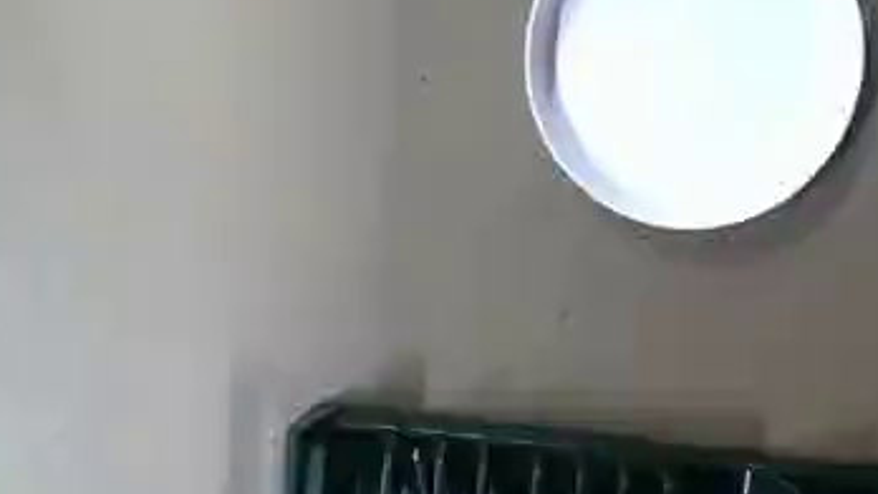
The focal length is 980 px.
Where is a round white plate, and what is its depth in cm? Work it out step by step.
Pixel: (695, 44)
Opposite edges: (526, 55), (864, 55)
Apparent span = 864 - 526 = 338 px
Actual span ≈ 18.8 cm
Depth = focal length · actual span / apparent span = 980 · 18.8 / 338 = 54.5 cm
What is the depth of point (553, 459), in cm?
54.8
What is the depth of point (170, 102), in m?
0.565
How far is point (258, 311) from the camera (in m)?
0.582
